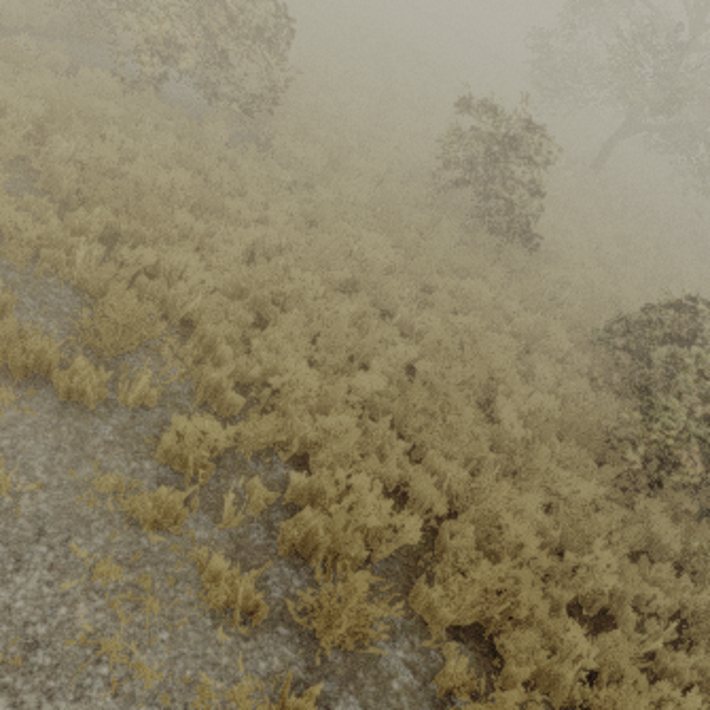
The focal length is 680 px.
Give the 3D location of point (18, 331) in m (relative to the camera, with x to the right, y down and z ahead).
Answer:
(-3.20, -0.27, 6.73)

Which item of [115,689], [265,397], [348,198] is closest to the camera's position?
[115,689]

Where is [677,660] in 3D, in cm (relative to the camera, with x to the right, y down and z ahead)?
(322, 298, 690)

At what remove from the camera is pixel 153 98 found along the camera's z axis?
12058mm

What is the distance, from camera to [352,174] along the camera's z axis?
1404 cm

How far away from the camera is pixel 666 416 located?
8.10 m

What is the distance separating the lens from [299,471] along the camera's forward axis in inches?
273

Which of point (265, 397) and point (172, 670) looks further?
point (265, 397)

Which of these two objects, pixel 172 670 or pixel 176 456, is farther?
pixel 176 456

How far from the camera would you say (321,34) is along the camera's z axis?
24.8 m

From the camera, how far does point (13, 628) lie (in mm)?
4692

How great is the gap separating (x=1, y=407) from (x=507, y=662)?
15.5 ft

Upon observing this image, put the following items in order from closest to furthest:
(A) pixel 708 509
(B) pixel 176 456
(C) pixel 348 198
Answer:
(B) pixel 176 456 < (A) pixel 708 509 < (C) pixel 348 198

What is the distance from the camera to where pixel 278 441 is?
7074 millimetres

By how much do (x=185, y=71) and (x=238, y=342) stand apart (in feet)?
30.9

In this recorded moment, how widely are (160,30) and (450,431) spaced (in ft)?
30.3

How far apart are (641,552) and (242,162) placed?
8464mm

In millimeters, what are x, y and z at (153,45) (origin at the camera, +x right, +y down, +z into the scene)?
(-3755, -5853, 12434)

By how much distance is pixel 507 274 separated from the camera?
13446 mm

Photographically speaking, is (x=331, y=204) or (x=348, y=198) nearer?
(x=331, y=204)

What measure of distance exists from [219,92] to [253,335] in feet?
28.2

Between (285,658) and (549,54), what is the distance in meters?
27.7

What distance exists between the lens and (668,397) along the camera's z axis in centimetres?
875
